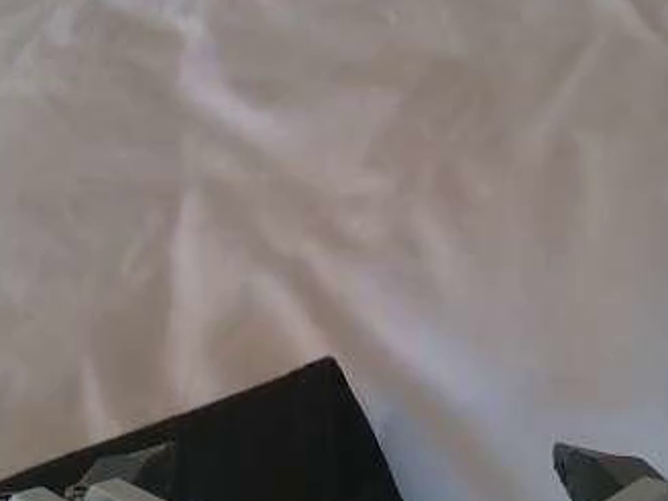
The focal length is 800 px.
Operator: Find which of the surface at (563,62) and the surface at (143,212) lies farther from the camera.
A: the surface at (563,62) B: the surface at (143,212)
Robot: B: the surface at (143,212)
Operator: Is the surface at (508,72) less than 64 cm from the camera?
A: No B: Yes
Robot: B: Yes
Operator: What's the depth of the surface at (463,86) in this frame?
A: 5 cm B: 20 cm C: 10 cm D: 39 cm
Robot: D: 39 cm
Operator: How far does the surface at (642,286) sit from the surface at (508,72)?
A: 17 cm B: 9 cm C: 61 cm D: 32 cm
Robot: A: 17 cm
